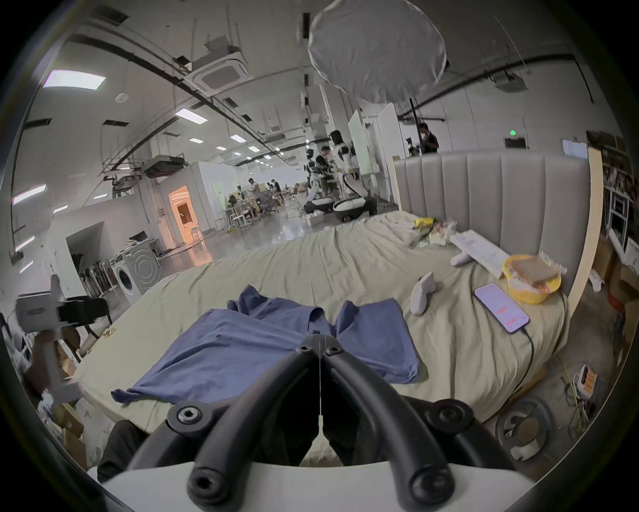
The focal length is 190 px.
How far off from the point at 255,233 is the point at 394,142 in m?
3.575

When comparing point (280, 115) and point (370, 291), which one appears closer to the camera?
point (370, 291)

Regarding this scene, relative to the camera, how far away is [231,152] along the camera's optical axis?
6360 millimetres

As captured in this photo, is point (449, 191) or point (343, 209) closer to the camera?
point (449, 191)

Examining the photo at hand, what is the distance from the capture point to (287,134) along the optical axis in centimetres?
659.7

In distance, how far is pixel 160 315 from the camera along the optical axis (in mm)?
632

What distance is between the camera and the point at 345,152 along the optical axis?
101.32 inches

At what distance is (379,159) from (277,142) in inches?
203.75

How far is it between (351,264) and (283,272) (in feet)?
0.925

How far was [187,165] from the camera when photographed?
5.743 metres

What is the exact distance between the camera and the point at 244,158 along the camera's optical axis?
21.821 ft

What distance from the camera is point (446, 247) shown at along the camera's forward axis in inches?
23.54

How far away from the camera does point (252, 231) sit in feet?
15.722

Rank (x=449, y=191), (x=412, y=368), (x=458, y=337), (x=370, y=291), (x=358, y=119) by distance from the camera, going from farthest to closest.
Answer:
(x=358, y=119) > (x=449, y=191) > (x=370, y=291) > (x=458, y=337) > (x=412, y=368)

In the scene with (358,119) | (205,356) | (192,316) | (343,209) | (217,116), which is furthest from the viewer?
(217,116)

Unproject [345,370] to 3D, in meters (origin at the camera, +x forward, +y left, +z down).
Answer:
(0.073, -0.011, 0.050)

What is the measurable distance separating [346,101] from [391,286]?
6.562 metres

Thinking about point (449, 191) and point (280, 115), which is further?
point (280, 115)

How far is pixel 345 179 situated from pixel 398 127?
46.03 inches

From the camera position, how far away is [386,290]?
49.2cm

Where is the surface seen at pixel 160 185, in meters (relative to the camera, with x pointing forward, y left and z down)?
(5.520, 6.464, -2.884)

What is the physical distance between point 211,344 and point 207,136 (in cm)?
835.6

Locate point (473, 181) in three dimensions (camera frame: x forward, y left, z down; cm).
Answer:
(49.5, -55.4, -26.9)
